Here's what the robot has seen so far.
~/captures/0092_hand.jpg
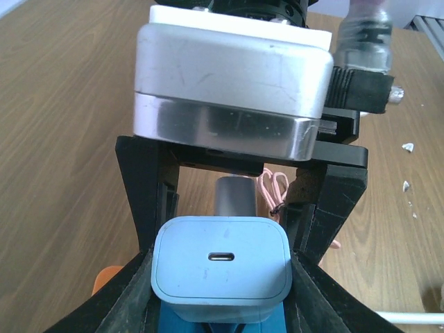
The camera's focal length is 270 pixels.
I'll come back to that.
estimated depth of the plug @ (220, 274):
8.1 cm
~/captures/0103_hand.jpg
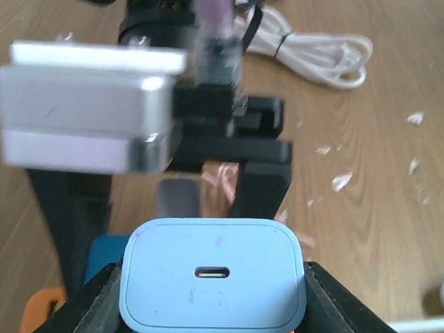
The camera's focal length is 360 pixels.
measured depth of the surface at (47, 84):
7.9 cm
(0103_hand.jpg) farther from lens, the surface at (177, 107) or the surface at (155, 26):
the surface at (155, 26)
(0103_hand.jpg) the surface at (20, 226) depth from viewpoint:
26.1 cm
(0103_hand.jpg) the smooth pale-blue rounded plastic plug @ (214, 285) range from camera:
8.3 cm
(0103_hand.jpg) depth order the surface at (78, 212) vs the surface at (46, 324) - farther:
the surface at (78, 212)
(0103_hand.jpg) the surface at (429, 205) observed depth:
29.6 cm
